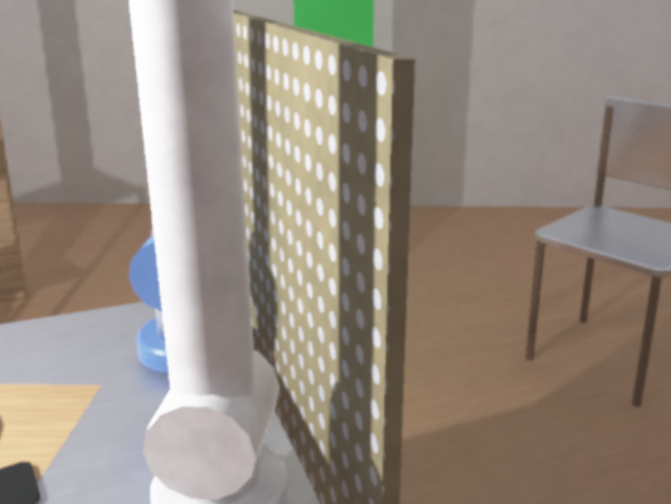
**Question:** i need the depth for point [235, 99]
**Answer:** ~0.603 m

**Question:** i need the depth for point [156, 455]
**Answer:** ~0.685 m

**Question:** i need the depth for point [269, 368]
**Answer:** ~0.762 m

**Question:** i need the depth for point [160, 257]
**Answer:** ~0.639 m

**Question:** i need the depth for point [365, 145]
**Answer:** ~0.629 m

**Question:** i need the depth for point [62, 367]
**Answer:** ~1.031 m

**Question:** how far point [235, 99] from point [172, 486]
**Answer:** ~0.372 m

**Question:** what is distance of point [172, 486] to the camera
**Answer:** ~0.697 m

